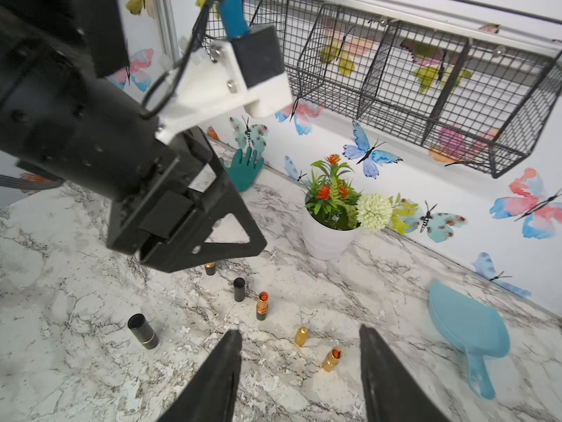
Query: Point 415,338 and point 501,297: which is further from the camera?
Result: point 501,297
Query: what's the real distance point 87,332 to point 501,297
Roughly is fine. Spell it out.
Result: seventy-nine centimetres
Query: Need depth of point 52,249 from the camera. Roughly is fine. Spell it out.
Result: forty-six centimetres
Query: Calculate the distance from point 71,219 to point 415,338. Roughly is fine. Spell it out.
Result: seventy-one centimetres
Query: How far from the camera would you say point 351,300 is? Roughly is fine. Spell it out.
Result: forty-six centimetres
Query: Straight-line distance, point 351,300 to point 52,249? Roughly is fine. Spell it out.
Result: fifty-seven centimetres
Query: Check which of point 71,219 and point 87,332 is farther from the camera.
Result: point 71,219
